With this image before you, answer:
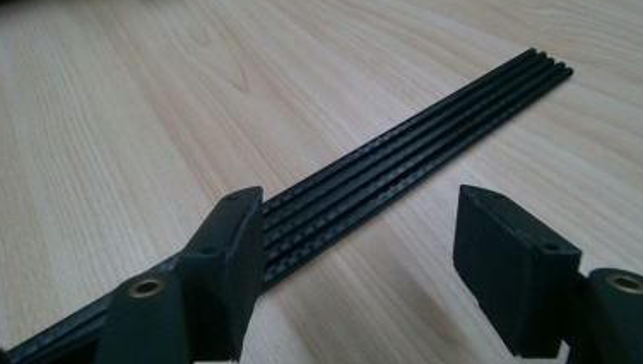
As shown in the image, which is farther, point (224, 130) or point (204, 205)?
point (224, 130)

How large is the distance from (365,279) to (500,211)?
55 mm

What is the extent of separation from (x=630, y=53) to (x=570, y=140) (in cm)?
6.7

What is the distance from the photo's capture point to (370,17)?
0.674 feet

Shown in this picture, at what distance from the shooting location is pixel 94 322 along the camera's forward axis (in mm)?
110

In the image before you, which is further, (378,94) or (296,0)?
(296,0)

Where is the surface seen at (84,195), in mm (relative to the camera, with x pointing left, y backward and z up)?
(98, -154, -6)

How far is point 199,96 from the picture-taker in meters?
0.182

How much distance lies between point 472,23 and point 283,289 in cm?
16.7

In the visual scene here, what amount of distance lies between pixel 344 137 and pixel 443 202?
49 millimetres

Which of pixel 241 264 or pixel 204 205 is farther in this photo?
pixel 204 205

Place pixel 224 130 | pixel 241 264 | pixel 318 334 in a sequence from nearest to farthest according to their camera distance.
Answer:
1. pixel 241 264
2. pixel 318 334
3. pixel 224 130

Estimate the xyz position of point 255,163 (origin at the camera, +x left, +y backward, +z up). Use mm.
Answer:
(27, -155, 8)

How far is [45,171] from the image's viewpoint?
163 mm

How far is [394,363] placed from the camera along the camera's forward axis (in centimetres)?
10.8

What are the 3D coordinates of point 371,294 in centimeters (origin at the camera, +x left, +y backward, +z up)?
(-1.6, -12.0, -3.7)

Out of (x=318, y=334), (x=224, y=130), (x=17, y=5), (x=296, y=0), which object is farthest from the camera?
(x=17, y=5)

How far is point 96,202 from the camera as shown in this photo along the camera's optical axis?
0.496ft

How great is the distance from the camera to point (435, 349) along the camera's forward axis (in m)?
0.109

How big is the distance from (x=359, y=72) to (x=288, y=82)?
0.035m

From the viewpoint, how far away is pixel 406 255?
0.413 feet

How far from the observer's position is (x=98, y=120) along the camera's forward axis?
17.9 cm
